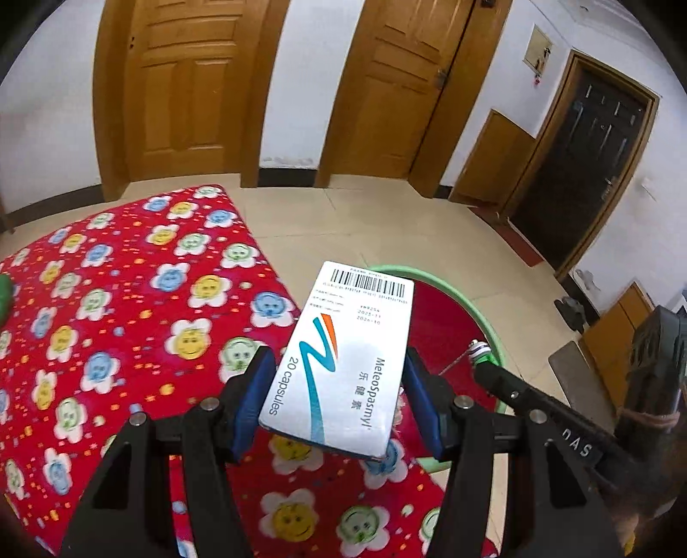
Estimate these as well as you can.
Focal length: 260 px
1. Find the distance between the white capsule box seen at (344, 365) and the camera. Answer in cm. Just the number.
10.1
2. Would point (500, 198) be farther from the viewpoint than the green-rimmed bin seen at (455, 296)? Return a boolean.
True
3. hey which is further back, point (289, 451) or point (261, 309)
point (261, 309)
